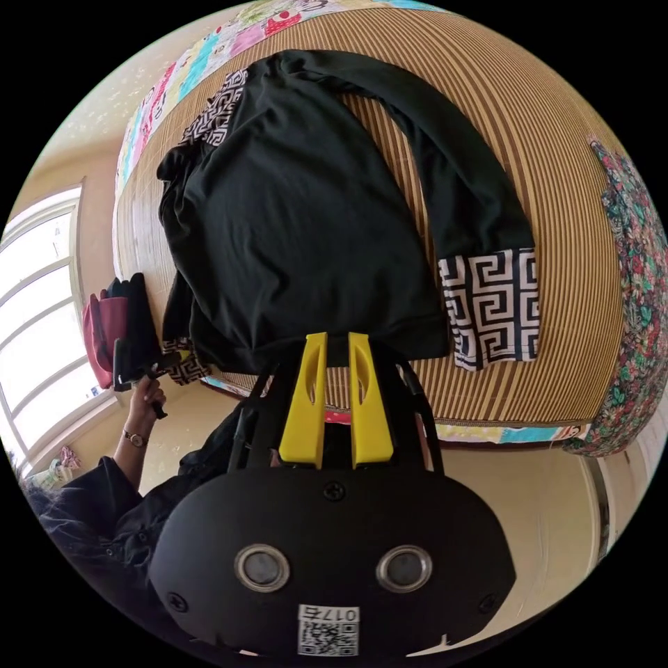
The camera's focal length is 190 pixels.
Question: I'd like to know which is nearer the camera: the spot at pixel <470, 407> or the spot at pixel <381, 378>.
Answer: the spot at pixel <381, 378>

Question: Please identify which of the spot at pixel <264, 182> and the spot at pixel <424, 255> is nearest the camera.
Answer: the spot at pixel <424, 255>

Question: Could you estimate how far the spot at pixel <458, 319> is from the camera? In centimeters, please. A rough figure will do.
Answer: roughly 15 centimetres

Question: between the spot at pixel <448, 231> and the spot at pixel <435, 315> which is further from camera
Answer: the spot at pixel <435, 315>

